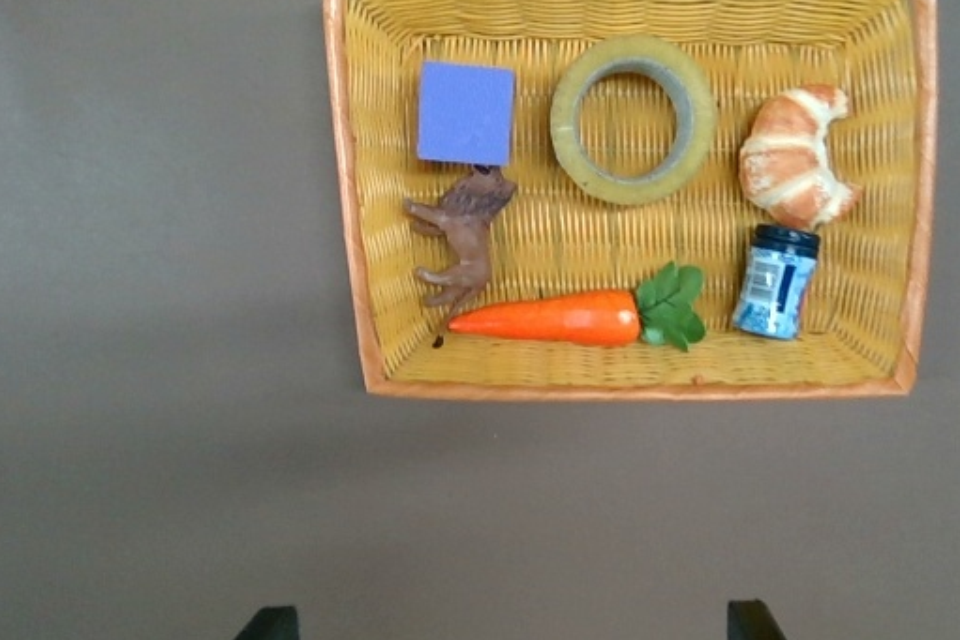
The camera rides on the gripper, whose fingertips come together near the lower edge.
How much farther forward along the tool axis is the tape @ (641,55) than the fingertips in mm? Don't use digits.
Three hundred fifty-two millimetres.

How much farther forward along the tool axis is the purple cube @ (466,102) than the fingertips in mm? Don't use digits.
Three hundred twenty-seven millimetres.

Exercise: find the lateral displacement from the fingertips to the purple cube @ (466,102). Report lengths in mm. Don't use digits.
Left forty-nine millimetres.

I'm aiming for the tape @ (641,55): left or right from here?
Right.

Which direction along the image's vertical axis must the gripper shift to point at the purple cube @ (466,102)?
Up.

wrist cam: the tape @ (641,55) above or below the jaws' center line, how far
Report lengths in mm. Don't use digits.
Up two hundred nineteen millimetres.

